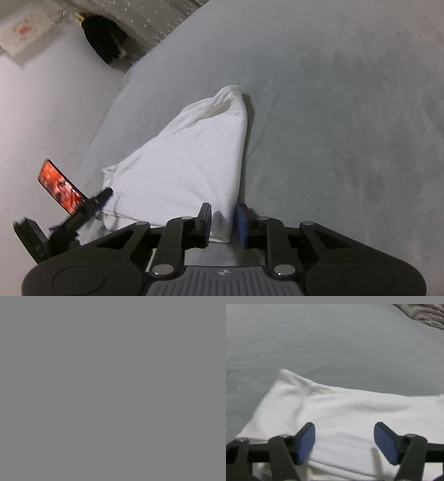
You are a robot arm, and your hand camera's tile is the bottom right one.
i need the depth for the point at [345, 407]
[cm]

Maybe 19.9 cm.

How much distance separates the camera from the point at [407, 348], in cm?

47.3 cm.

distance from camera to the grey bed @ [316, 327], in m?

The camera is 0.466 m from the grey bed @ [316, 327].

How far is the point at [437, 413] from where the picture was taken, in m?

Somewhere near 0.234 m.

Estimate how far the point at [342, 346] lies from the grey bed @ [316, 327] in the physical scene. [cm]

Best guess: 12.1 cm.

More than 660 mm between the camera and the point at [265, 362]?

no

